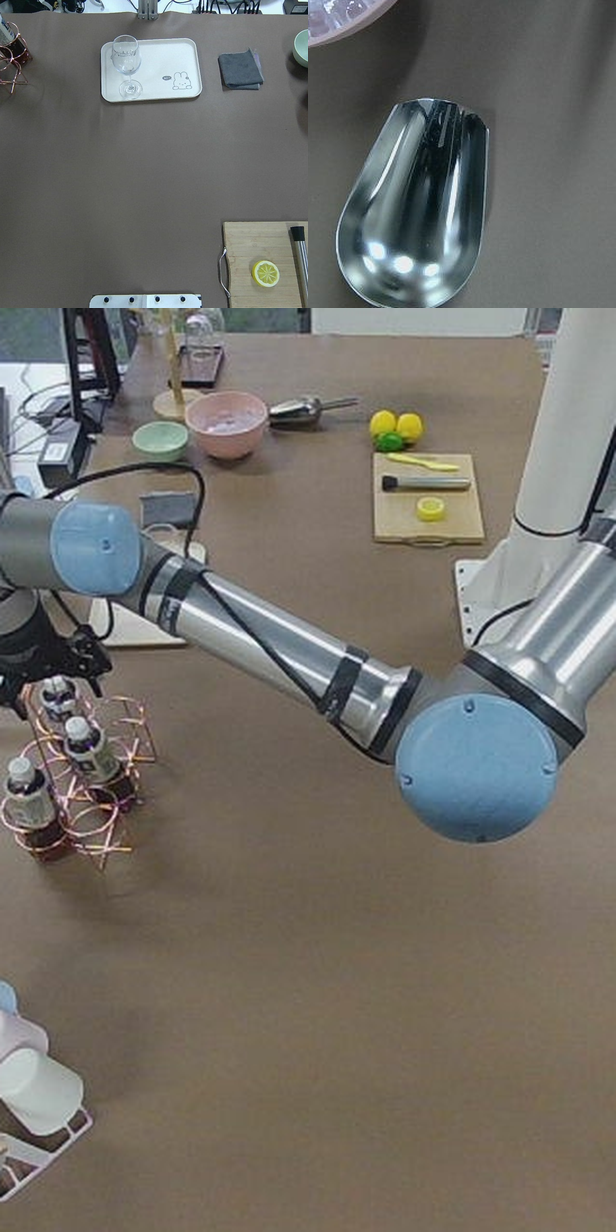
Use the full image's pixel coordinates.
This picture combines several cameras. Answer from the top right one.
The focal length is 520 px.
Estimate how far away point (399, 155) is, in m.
0.363
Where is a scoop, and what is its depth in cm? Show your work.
Position in the image: (417, 219)
Endpoints: (336, 244), (473, 268)
Size in pixels = √((473 − 336)² + (268 − 244)²) = 139 px
Actual size ≈ 9.5 cm
Depth = focal length × actual size / size in pixels = 520 × 9.5 / 139 = 35.5 cm
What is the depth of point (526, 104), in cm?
38.7
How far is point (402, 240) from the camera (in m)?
0.364
